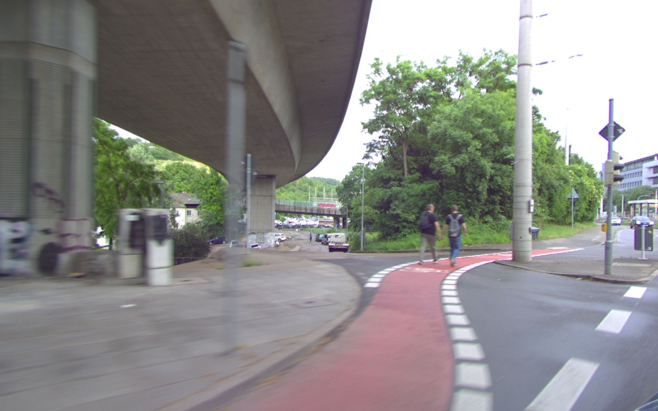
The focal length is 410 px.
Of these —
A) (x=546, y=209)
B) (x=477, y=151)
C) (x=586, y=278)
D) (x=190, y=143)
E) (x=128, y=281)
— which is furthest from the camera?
(x=190, y=143)

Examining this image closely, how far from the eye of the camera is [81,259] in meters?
8.68

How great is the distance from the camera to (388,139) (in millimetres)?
30654

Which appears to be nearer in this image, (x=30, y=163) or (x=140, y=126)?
(x=30, y=163)

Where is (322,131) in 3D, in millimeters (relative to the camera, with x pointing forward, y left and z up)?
(42819, 639, 7334)

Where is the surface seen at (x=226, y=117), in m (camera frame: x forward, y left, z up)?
(23.69, 5.94, 4.88)

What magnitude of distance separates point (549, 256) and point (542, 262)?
9.04ft

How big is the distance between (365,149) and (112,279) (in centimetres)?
2460

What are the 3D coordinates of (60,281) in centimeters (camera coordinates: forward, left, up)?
(770, 511, -139)

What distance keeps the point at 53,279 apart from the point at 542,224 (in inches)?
1105

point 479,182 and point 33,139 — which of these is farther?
point 479,182

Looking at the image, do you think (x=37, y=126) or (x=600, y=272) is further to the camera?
(x=600, y=272)

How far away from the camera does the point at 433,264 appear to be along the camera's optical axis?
12379 millimetres

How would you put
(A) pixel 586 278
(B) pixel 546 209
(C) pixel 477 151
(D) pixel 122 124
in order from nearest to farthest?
1. (A) pixel 586 278
2. (C) pixel 477 151
3. (D) pixel 122 124
4. (B) pixel 546 209

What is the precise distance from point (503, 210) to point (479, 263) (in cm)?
1408

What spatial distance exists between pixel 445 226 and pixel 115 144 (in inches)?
1300

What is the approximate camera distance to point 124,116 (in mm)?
22275

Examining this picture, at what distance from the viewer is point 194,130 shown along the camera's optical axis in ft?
89.2

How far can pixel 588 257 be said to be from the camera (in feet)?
48.5

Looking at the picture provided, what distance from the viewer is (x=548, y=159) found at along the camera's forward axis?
1378 inches

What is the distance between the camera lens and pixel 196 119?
23.8 metres

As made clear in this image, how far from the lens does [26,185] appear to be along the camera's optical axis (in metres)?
8.03

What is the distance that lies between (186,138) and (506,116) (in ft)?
70.5
